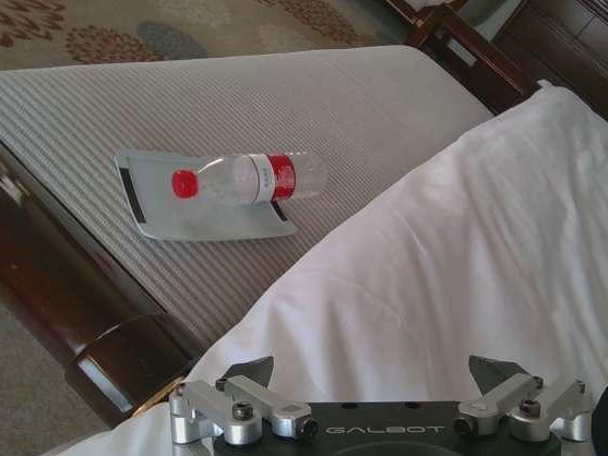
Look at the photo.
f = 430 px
A gripper closing on the bottle needs an opening of about 6.1 cm.
